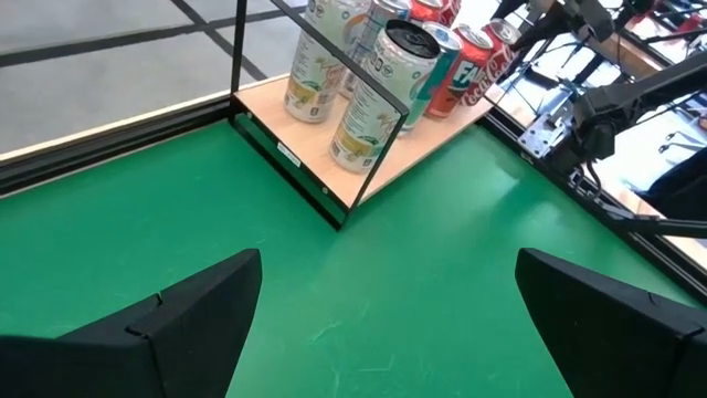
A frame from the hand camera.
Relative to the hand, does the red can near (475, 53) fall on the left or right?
Right
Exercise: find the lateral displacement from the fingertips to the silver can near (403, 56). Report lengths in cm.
Right 2.9 cm
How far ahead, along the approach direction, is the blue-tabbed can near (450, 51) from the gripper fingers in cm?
33.5 cm
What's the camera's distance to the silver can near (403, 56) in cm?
30.4 cm
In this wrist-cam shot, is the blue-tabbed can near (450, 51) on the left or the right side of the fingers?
Right
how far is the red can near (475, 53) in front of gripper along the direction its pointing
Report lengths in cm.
40.2 cm
